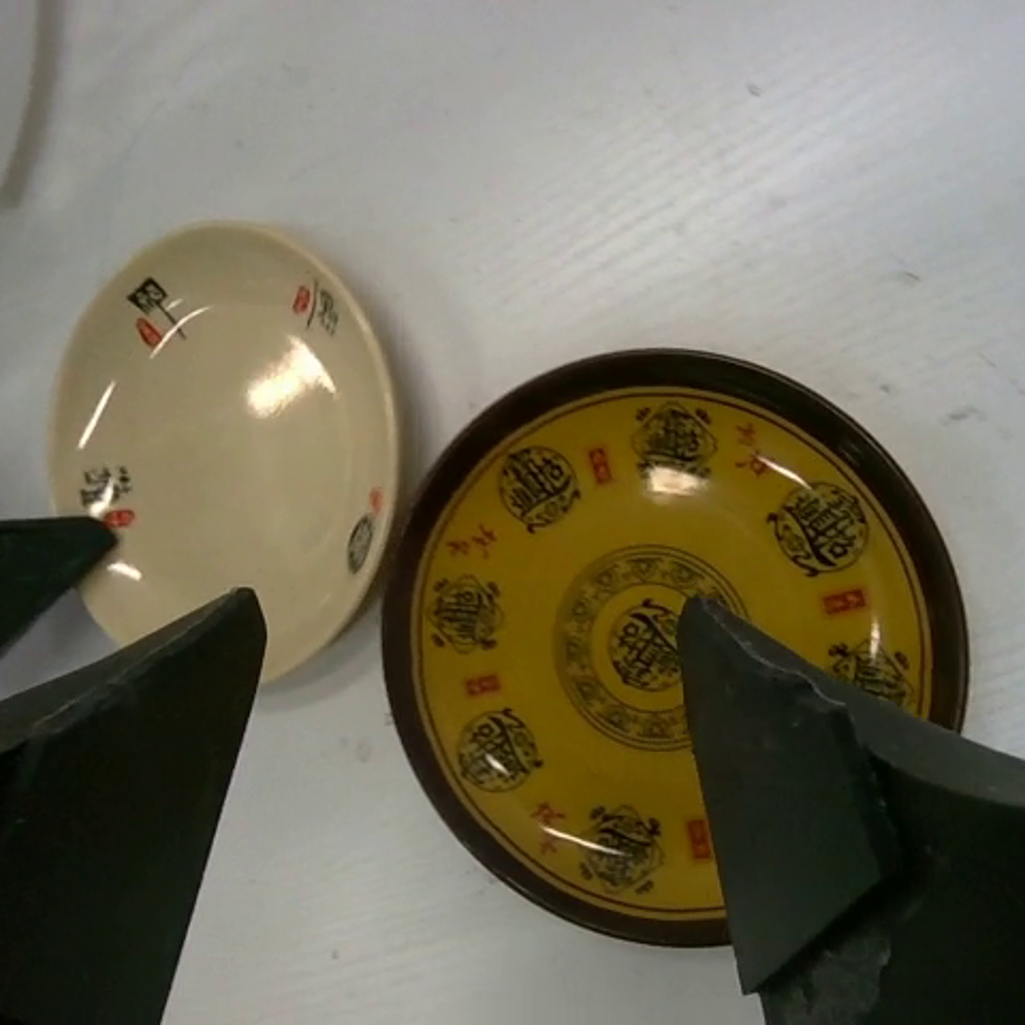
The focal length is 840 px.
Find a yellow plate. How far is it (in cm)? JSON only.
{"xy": [635, 481], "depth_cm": 22.8}
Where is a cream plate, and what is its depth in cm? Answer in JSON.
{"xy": [221, 428], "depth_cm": 29.0}
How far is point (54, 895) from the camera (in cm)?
8.2
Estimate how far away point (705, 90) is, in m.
0.23
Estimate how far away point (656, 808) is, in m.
0.22
